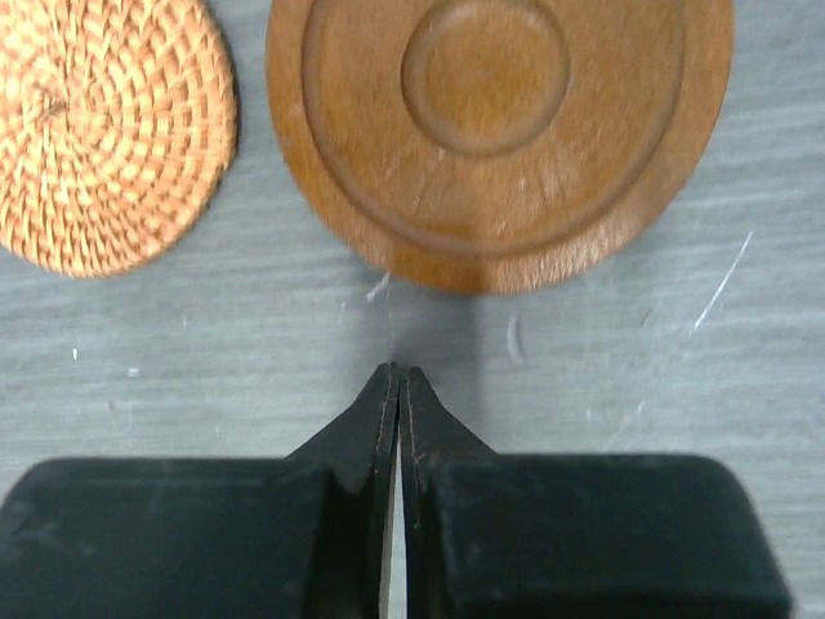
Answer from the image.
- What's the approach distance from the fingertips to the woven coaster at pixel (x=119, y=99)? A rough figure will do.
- Approximately 5 cm
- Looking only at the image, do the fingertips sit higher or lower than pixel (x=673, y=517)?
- Higher
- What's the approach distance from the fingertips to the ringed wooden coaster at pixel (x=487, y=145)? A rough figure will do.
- Approximately 3 cm
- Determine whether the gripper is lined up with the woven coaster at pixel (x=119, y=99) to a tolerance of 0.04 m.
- No
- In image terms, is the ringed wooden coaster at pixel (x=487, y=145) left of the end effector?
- No
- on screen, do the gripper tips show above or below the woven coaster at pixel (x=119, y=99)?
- Below
